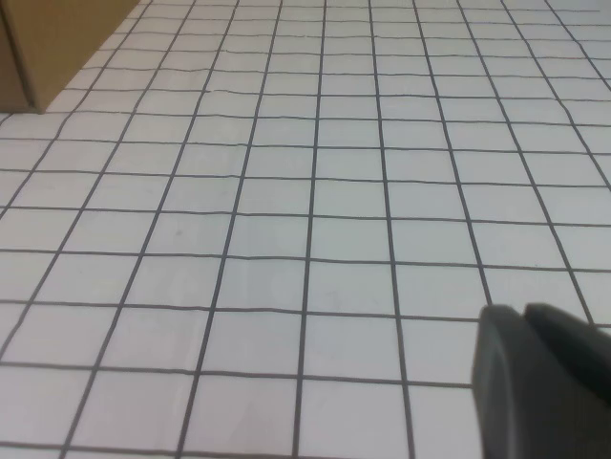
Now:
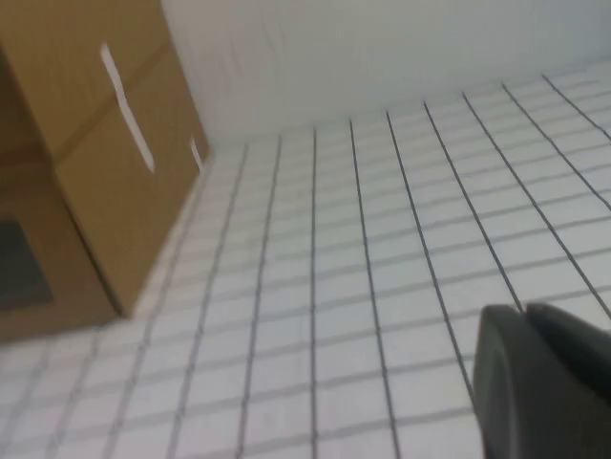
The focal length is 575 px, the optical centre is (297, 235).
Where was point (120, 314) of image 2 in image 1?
[33, 105]
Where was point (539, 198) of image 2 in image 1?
[502, 90]
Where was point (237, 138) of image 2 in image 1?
out of view
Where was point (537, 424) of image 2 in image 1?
on the gripper
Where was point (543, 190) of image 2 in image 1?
[507, 84]
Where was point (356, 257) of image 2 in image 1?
[304, 106]
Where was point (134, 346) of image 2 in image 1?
[42, 141]
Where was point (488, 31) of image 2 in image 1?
out of view
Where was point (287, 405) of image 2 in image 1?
[203, 231]
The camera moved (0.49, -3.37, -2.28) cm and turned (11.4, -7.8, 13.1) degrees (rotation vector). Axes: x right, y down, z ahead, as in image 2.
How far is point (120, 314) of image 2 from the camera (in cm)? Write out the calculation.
In image 1: (33, 105)
Lens distortion: small
Without the rotation = (33, 105) rotated by (-11.4, 7.8, -13.1) degrees = (117, 274)
Disparity in y = 274 − 314 = -40 px
Pixels from centre = 274 − 235 = 39 px
Depth = (focal length × move down − pixels from centre × move ahead) / disparity = (575 × (-3.37) − 39 × (-2.28)) / (-40) = (-1937.75 − (-88.92)) / (-40) = -1848.83 / (-40) = 46.2 cm
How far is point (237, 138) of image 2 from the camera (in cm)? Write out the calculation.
In image 1: out of view, so can't triangulate
Depth ≈ 72.7 cm
